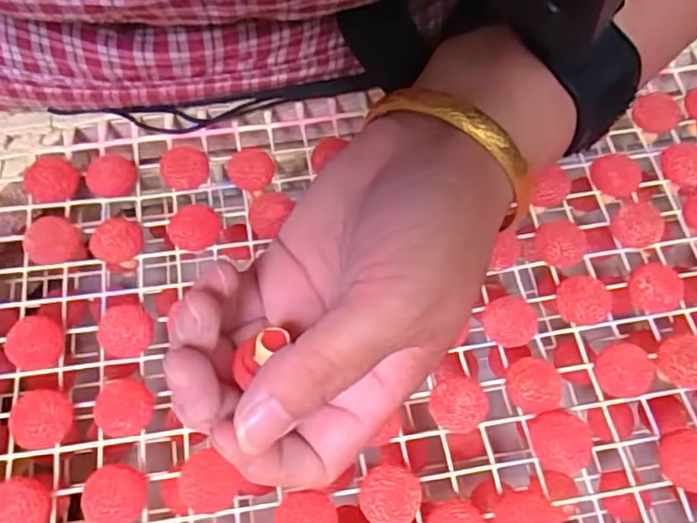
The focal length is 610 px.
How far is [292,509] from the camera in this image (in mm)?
213

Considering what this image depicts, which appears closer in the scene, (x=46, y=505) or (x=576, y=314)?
(x=46, y=505)

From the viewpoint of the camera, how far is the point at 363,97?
0.308 m

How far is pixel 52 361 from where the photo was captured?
245 mm

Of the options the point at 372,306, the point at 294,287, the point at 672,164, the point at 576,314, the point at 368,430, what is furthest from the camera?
the point at 672,164

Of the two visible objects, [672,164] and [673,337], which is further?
[672,164]

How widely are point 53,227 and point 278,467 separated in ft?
0.502

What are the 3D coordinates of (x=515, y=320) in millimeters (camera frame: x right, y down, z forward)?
(68, 24, 247)

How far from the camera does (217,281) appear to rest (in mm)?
198

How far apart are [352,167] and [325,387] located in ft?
0.272

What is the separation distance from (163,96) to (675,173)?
240 millimetres

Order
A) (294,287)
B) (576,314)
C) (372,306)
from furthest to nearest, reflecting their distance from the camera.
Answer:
1. (576,314)
2. (294,287)
3. (372,306)

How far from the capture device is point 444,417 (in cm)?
23.2

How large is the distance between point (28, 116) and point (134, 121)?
0.173 ft

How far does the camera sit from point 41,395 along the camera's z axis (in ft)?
0.744

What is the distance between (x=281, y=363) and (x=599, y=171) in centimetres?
18.7

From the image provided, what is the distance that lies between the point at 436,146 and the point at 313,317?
0.243 ft

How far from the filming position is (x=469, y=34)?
0.235m

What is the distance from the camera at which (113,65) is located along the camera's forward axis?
260 mm

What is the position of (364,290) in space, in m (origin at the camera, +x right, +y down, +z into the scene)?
(0.005, 0.008, 0.178)

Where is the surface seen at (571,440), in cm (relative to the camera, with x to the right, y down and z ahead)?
(8.2, 6.5, 22.4)

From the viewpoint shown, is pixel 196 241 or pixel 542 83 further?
pixel 196 241

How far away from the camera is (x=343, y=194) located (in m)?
0.220
